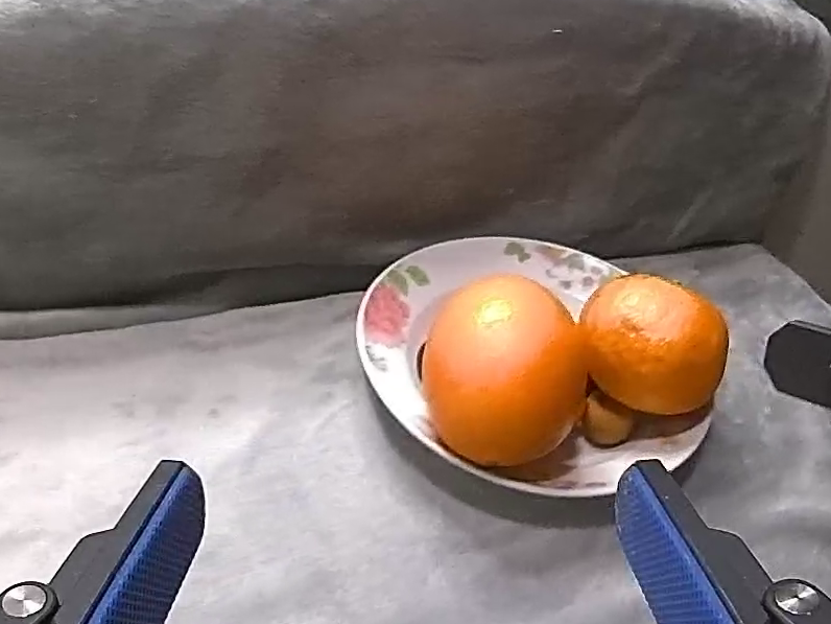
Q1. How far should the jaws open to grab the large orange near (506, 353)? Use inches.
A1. 2.4 in

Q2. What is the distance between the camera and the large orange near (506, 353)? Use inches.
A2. 8.7 in

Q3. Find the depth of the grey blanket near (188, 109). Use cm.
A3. 26.8 cm

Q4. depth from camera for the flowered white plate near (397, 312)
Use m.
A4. 0.325 m

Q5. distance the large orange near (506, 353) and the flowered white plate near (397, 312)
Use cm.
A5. 11.1 cm

